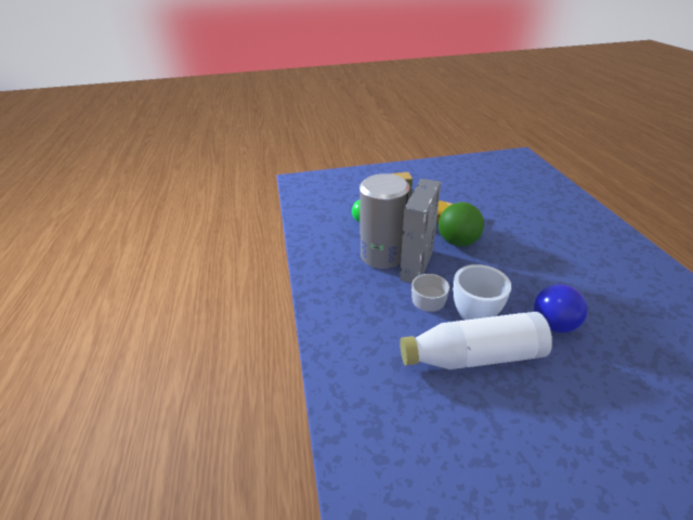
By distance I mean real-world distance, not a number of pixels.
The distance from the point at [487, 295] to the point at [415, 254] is 4.2 inches.
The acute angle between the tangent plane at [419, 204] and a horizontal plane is 0°.
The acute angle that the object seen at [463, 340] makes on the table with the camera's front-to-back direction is 84°.
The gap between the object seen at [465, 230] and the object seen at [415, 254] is 0.5 inches.
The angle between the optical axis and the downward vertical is 52°.
